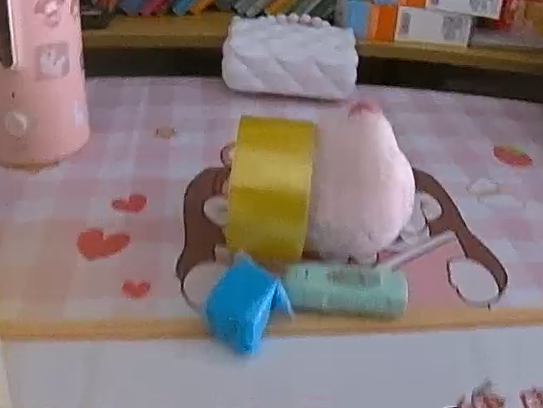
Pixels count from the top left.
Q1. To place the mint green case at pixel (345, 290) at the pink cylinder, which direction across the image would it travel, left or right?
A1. Left.

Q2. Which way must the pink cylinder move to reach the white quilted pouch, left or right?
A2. Right.

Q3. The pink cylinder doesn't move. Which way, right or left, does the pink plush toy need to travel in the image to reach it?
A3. Left.

